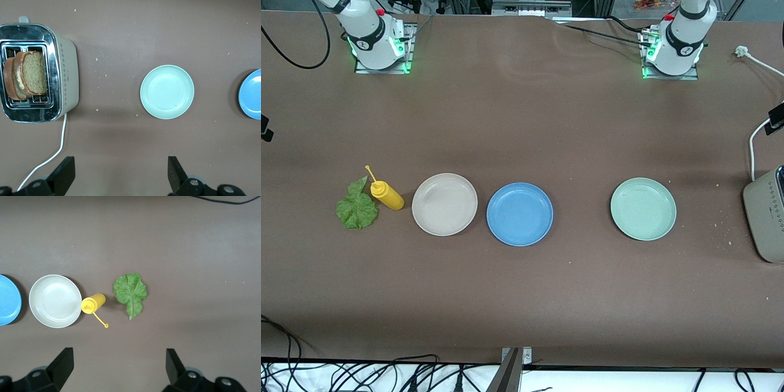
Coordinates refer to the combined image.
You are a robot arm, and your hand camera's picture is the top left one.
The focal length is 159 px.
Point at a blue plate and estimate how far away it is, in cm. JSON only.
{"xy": [251, 94], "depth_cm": 59.4}
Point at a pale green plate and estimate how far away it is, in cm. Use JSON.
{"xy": [167, 91], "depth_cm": 58.5}
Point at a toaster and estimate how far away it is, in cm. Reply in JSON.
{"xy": [65, 73], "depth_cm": 43.3}
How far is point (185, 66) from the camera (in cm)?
58.0
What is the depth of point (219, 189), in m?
0.10
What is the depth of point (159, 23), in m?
0.55
